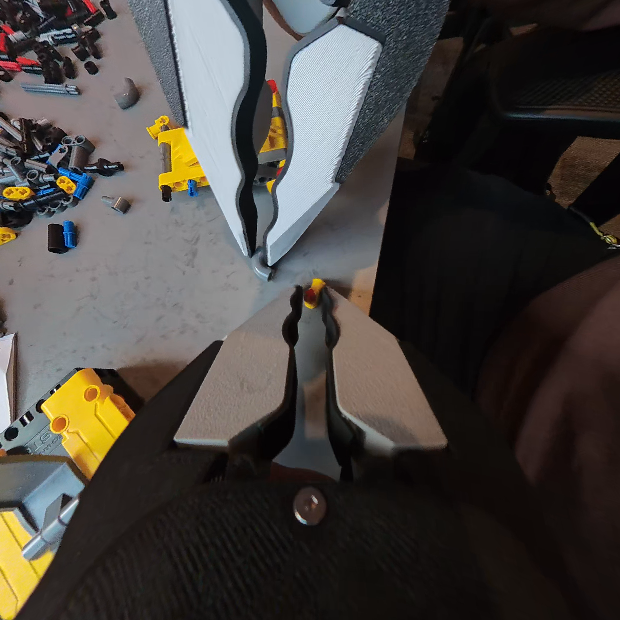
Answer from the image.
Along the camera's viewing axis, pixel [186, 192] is 17.6 cm out.
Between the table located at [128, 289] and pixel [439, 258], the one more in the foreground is the table located at [128, 289].
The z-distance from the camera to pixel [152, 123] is 19.0 cm.
